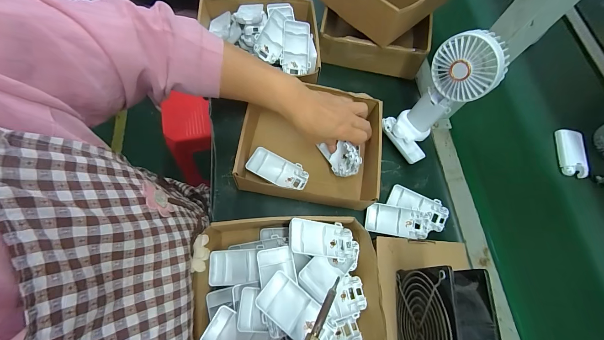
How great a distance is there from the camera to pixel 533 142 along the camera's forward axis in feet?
1.70

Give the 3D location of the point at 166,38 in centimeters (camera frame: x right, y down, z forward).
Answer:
(-15.7, -15.3, 30.6)

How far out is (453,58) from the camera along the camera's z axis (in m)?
0.36

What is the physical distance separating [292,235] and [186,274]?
12.6cm

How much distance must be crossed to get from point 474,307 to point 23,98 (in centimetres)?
40.1

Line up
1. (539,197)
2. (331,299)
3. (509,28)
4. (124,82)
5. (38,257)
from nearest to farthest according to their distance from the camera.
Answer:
(38,257), (331,299), (124,82), (509,28), (539,197)

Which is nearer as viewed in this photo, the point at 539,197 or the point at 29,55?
the point at 29,55

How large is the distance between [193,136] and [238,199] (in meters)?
0.42

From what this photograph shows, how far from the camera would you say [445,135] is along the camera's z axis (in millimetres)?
493

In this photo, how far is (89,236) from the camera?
7.97 inches

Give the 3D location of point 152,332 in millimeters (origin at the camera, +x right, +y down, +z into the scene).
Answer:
(-127, 138, 225)

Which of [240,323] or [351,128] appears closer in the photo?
[240,323]

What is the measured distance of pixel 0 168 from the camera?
16.7 centimetres

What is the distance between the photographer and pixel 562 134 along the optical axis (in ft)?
1.69

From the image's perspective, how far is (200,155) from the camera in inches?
32.08

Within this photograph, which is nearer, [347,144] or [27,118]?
[27,118]

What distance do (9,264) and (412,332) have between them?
347 mm

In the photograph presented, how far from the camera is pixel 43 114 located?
0.656ft

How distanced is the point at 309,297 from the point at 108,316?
0.621ft

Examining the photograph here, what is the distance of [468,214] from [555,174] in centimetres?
22.1

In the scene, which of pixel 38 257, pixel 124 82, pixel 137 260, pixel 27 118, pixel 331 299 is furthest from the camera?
pixel 124 82

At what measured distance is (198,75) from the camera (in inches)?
12.62

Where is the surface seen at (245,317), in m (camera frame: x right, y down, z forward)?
(-0.064, 0.167, 0.297)
